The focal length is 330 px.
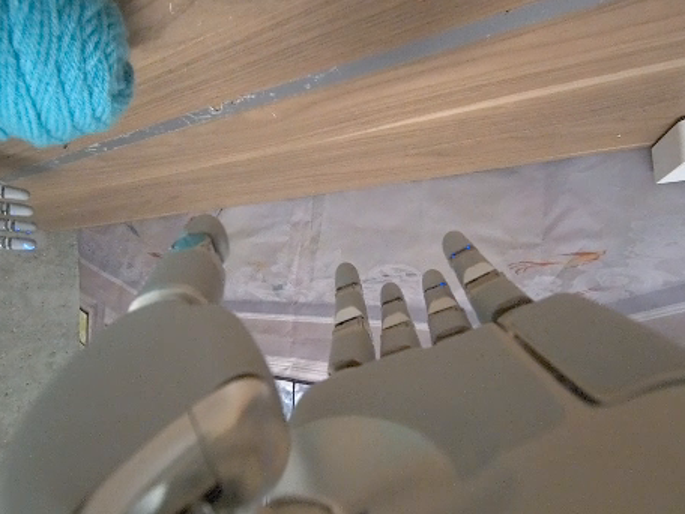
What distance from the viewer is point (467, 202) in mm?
500

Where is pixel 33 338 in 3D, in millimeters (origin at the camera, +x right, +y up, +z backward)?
(-788, -194, -866)

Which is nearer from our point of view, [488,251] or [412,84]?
[412,84]

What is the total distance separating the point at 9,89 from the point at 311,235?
442 millimetres

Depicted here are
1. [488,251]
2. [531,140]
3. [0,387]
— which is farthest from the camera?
[0,387]

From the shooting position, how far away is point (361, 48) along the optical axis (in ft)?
0.875

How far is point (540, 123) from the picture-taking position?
14.41 inches

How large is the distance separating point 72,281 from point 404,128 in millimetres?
1012

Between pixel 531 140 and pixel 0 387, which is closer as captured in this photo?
pixel 531 140

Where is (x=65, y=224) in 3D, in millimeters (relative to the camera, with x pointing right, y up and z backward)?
(-676, 71, -833)

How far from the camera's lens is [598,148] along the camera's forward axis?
0.419m

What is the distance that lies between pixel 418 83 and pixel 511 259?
272mm

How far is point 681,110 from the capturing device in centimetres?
33.9

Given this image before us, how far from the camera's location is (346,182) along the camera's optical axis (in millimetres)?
544

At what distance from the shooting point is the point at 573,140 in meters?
0.401

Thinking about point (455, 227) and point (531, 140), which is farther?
point (455, 227)

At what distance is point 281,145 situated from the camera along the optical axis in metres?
0.425

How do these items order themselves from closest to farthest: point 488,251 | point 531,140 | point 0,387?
point 531,140 < point 488,251 < point 0,387

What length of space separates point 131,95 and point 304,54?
130 millimetres

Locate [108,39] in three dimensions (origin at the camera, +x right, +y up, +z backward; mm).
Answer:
(-127, 108, -188)

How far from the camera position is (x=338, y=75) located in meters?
0.297

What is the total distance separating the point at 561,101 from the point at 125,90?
370 mm

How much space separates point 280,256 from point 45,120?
43.6 centimetres
